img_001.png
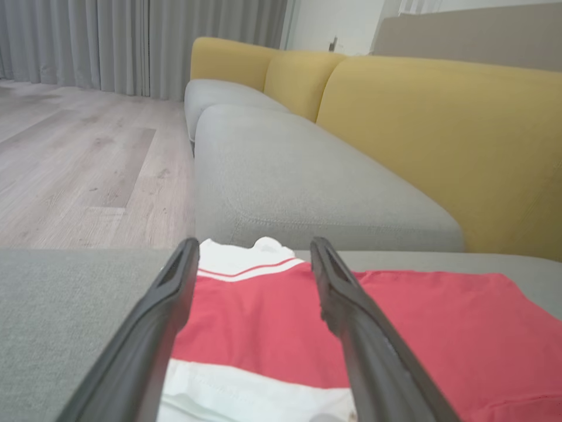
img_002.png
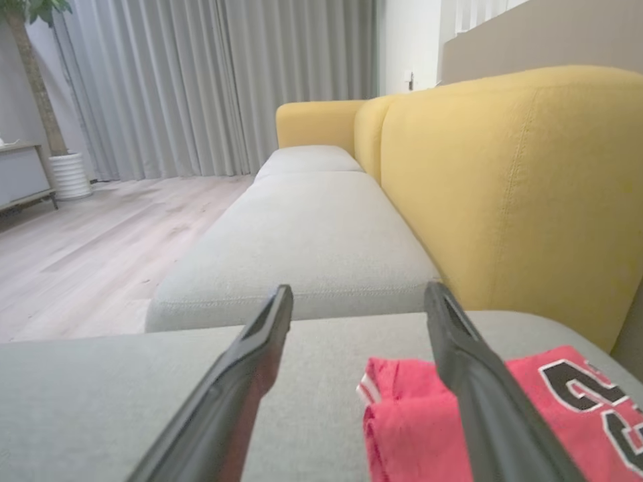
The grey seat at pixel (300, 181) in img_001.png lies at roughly 0.61 meters from the camera.
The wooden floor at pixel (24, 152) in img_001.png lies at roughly 1.26 meters from the camera.
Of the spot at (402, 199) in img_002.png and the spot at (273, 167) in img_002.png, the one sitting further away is the spot at (273, 167) in img_002.png.
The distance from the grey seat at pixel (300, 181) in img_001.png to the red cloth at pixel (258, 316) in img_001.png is 0.41 meters.
